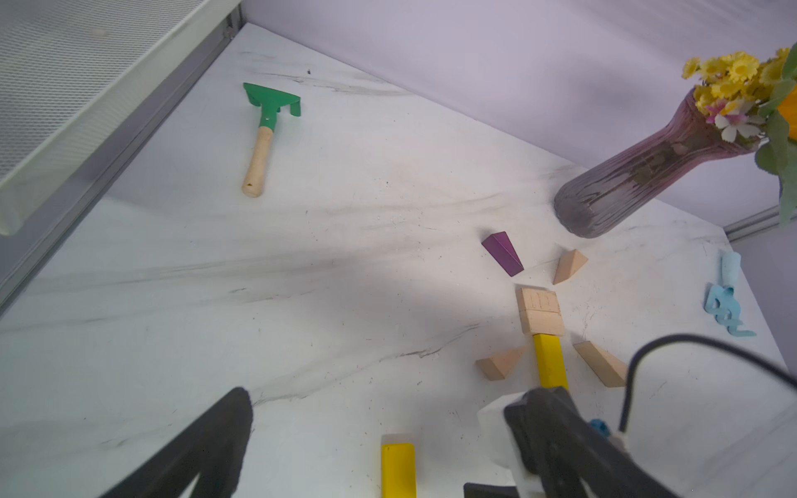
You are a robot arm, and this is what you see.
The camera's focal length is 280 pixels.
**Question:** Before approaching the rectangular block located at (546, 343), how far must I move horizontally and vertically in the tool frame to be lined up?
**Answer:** Right: 19.9 centimeters / down: 18.0 centimeters.

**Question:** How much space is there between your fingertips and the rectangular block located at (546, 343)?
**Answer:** 33.8 centimeters.

